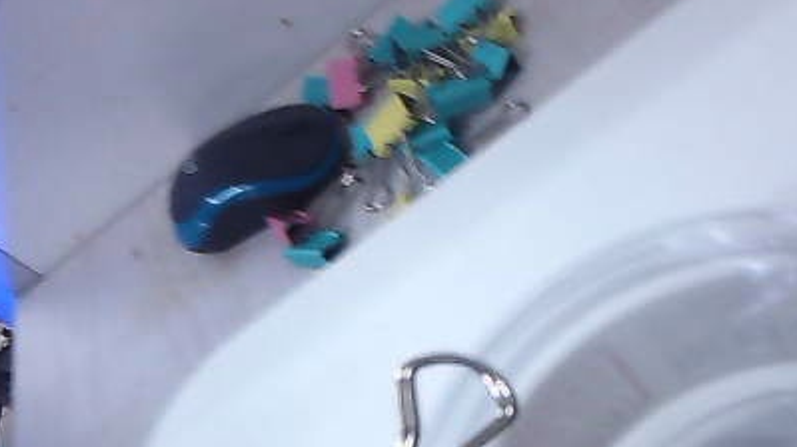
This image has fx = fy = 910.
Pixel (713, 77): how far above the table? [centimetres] It's 5.8 cm up.
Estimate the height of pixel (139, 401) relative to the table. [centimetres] It's 0.0 cm up.
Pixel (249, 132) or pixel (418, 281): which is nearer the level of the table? It's pixel (249, 132).
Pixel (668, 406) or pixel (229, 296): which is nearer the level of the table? Pixel (229, 296) is lower.
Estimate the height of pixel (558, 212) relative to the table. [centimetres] Its height is 5.8 cm.
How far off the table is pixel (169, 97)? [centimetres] It's 3.6 cm up.
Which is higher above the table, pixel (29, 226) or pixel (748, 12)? Pixel (748, 12) is higher.
